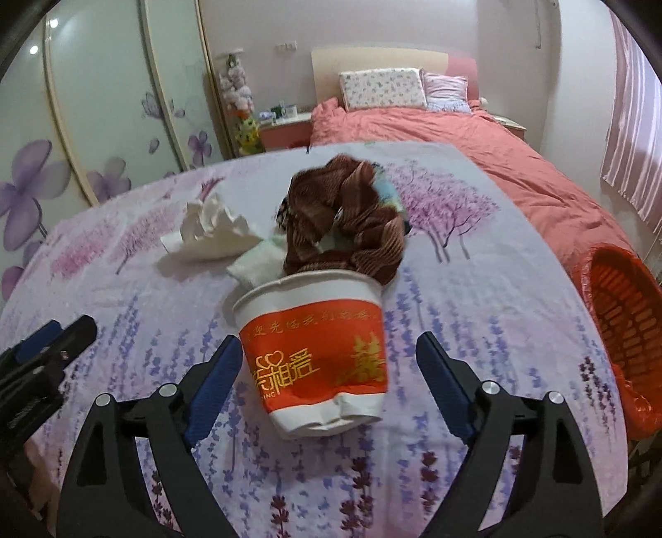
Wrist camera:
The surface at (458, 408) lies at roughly 0.066 m from the camera.
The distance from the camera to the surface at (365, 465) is 0.106 m.
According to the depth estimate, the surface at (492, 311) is 0.162 m from the camera.
